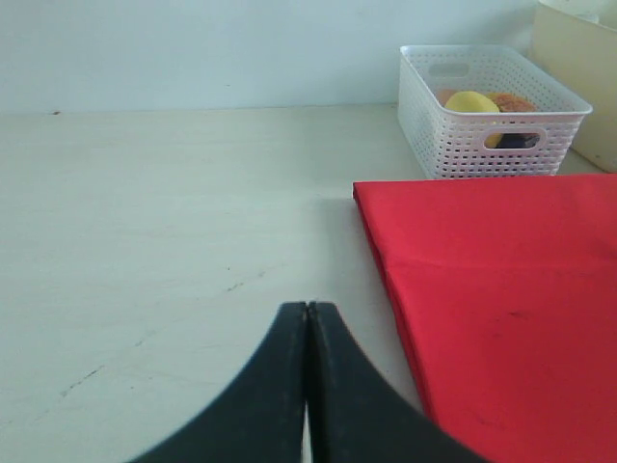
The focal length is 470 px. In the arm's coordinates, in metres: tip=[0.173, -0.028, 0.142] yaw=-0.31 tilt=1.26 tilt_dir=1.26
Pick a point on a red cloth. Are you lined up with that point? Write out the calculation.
Red cloth: at (497, 267)
Going straight down, the gripper lands: below the image
Error right in the image ~ 0.148 m
Error up in the image ~ 0.192 m
Image right, in the arm's axes = (cos(yaw), sin(yaw)) = (cos(-0.31), sin(-0.31)) = (0.952, -0.305)
Image up, in the arm's axes = (-sin(yaw), cos(yaw)) = (0.305, 0.952)
Move = error right * image right + error up * image up = 0.148 * (0.952, -0.305) + 0.192 * (0.305, 0.952) = (0.199, 0.138) m
Target = tip + move = (0.173, -0.028) + (0.199, 0.138) = (0.372, 0.110) m
Distance to move = sqrt(0.199**2 + 0.138**2) = 0.242 m
Lined up (within 0.02 m)? 0.242 >= 0.02, so no
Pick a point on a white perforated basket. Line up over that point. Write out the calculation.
White perforated basket: at (446, 139)
Going straight down, the gripper lands: below the image
Error right in the image ~ 0.134 m
Error up in the image ~ 0.332 m
Image right, in the arm's axes = (cos(yaw), sin(yaw)) = (cos(-0.31), sin(-0.31)) = (0.952, -0.305)
Image up, in the arm's axes = (-sin(yaw), cos(yaw)) = (0.305, 0.952)
Move = error right * image right + error up * image up = 0.134 * (0.952, -0.305) + 0.332 * (0.305, 0.952) = (0.229, 0.275) m
Target = tip + move = (0.173, -0.028) + (0.229, 0.275) = (0.402, 0.247) m
Distance to move = sqrt(0.229**2 + 0.275**2) = 0.358 m
Lined up before the move (within 0.02 m)? 0.358 >= 0.02, so no
